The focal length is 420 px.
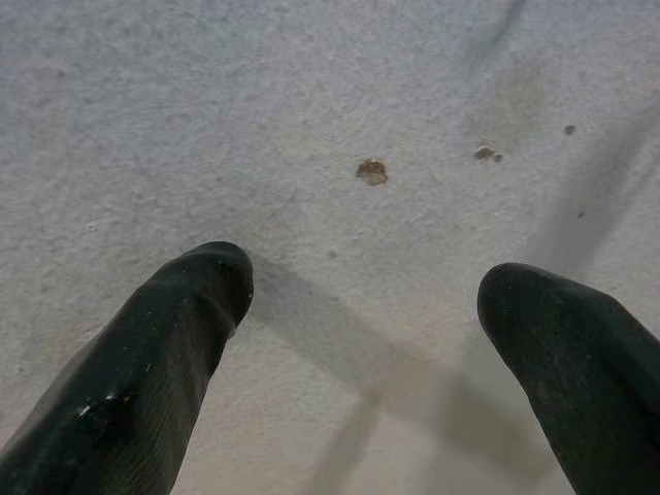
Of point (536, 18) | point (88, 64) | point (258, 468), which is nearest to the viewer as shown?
point (88, 64)

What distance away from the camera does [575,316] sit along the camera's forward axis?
7.0 centimetres

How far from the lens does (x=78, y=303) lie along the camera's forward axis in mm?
102

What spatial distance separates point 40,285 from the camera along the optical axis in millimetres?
97

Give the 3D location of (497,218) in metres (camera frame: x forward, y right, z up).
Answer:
(0.132, 0.053, 0.009)

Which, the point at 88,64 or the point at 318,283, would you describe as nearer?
the point at 88,64

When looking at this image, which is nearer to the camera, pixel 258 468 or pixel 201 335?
pixel 201 335

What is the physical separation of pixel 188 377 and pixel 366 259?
0.066 metres

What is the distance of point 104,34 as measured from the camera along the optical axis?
77mm

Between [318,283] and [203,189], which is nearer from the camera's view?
[203,189]

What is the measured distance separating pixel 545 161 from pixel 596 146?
0.019 meters

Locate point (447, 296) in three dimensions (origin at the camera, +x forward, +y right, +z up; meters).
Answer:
(0.144, 0.040, -0.018)

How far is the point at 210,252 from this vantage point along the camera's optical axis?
9.8 centimetres

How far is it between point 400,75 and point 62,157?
0.076 meters

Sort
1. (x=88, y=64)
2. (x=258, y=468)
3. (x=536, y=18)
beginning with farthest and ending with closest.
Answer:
(x=258, y=468) > (x=536, y=18) > (x=88, y=64)

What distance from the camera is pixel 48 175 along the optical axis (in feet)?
0.282

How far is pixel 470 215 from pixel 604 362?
7.1 centimetres

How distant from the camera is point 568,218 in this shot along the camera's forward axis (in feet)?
0.465

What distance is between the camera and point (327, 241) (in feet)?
0.384

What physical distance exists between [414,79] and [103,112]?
69mm

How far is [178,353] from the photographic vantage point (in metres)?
0.068

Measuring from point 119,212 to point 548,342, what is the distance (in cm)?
9.3

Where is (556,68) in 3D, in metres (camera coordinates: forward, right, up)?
(0.111, 0.060, 0.047)
